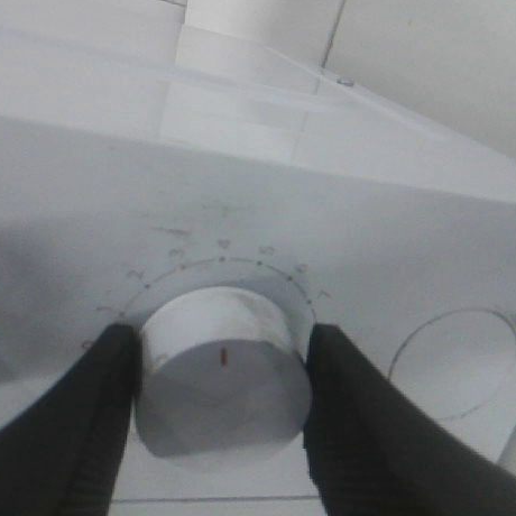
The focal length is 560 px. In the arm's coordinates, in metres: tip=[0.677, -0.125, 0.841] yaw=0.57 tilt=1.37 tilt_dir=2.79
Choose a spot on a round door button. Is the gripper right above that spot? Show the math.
Round door button: pixel (453, 365)
Going straight down, the gripper lands at: (219, 372)
Offset right in the image ~ 0.006 m
Offset up in the image ~ 0.006 m
Image right, in the arm's axes = (cos(yaw), sin(yaw)) = (cos(0.57), sin(0.57)) = (0.842, 0.540)
Image up, in the arm's axes = (-sin(yaw), cos(yaw)) = (-0.540, 0.842)
Move = offset right * image right + offset up * image up = 0.006 * (0.842, 0.540) + 0.006 * (-0.540, 0.842) = (0.002, 0.008) m
Goal = tip + move = (0.677, -0.125) + (0.002, 0.008) = (0.679, -0.117) m
Length of the move = sqrt(0.002**2 + 0.008**2) = 0.008 m
Lined up (within 0.02 m)? 0.008 < 0.02, so yes
